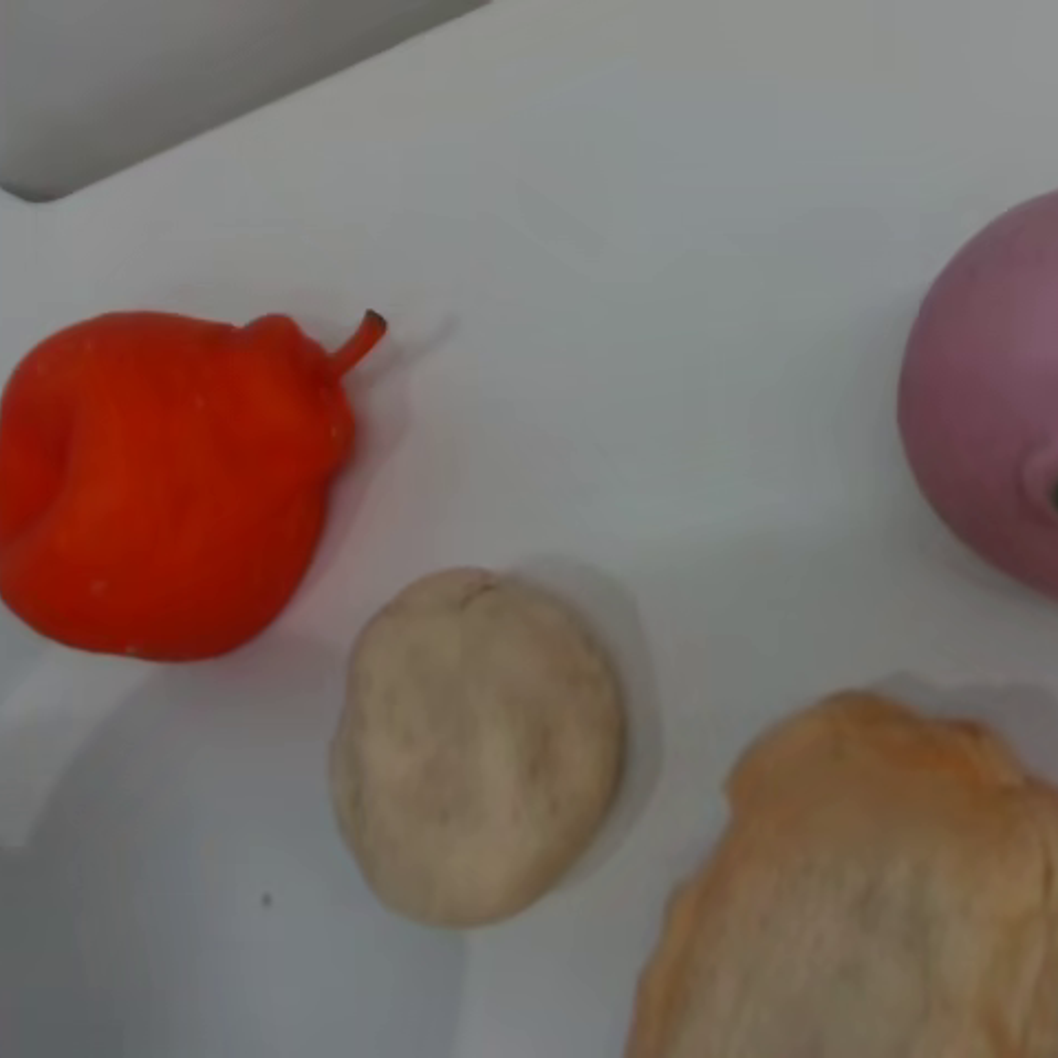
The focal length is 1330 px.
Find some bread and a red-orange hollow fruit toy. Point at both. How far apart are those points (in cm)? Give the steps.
Bread: at (477, 743), depth ~ 23.1 cm
Red-orange hollow fruit toy: at (168, 450), depth ~ 28.5 cm
Offset across the image ~ 9.0 cm
Depth offset = 28.5 - 23.1 = 5.4 cm
Total distance = sqrt(offset across the image**2 + depth offset**2) = sqrt(9.0**2 + 5.4**2) = 10.5 cm
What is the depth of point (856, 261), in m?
0.265
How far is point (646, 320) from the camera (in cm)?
29.0
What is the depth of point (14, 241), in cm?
44.0
